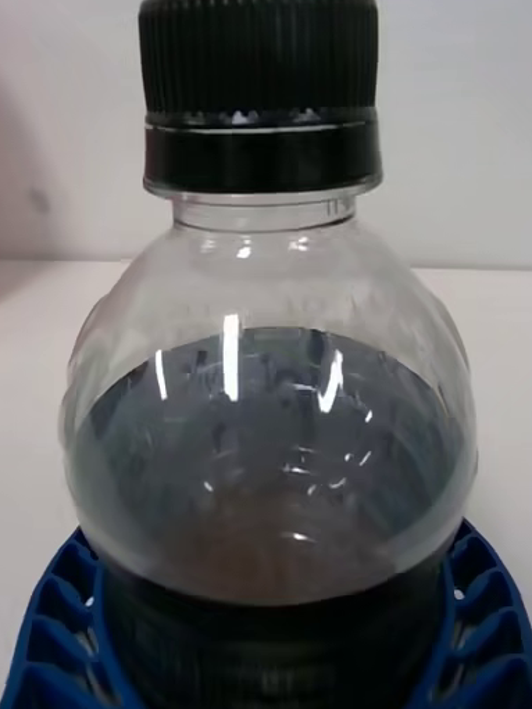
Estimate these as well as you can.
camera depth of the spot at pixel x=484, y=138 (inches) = 14
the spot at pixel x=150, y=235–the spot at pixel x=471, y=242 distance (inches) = 9
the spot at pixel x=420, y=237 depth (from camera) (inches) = 15
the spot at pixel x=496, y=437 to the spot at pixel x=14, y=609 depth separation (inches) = 2
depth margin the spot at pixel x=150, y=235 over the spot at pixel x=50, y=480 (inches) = 7
